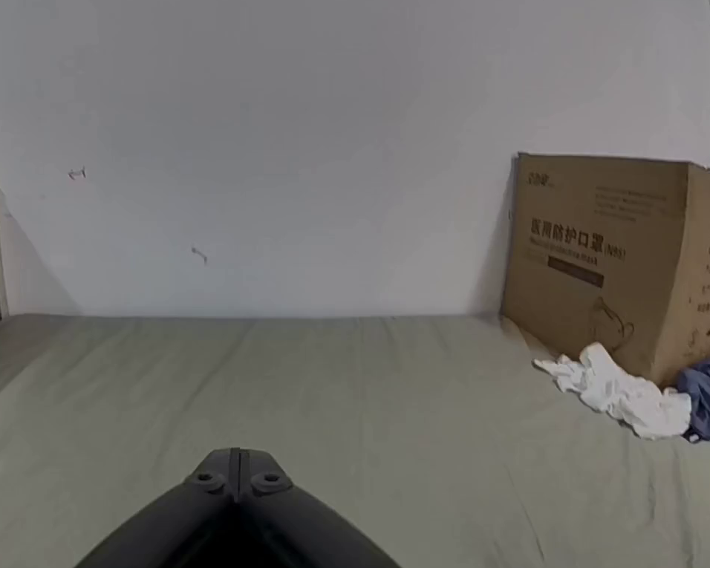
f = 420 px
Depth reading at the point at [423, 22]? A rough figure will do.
Depth: 1048mm.

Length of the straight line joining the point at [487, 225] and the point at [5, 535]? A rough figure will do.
approx 1326mm

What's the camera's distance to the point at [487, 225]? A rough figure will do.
Estimated at 1265mm.

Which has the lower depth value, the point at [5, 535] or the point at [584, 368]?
Closer: the point at [5, 535]

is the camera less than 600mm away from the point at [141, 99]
no

